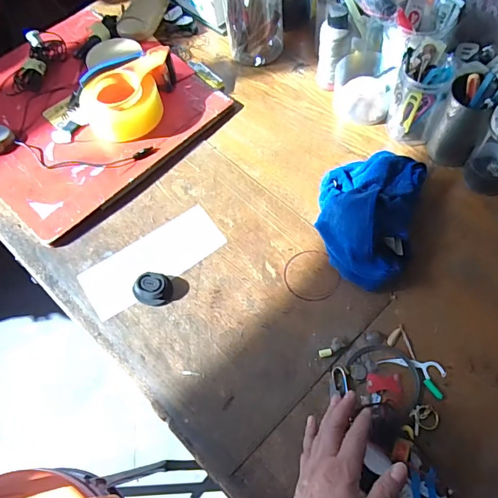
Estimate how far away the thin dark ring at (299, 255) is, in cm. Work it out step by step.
Edges: (282, 277), (340, 277)
True size ≈ 7.6 cm
Size in the image = 340 − 282 = 58 px
Focal length ≈ 430 px
Depth = focal length × true size / size in the image = 430 × 7.6 / 58 = 56.3 cm
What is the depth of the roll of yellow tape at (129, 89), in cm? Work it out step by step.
Edges: (167, 47), (97, 137)
True size ≈ 18.6 cm
Size in the image = √((167 − 97)² + (137 − 47)²) = 114 px
Depth = focal length × true size / size in the image = 430 × 18.6 / 114 = 70.2 cm
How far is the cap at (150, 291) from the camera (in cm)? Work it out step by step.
Edges: (132, 289), (173, 289)
True size ≈ 5.3 cm
Size in the image = 173 − 132 = 41 px
Depth = focal length × true size / size in the image = 430 × 5.3 / 41 = 55.6 cm
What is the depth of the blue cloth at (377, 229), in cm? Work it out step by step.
Edges: (384, 150), (352, 283)
True size ≈ 18.4 cm
Size in the image = √((384 − 352)² + (283 − 150)²) = 137 px
Depth = focal length × true size / size in the image = 430 × 18.4 / 137 = 57.8 cm
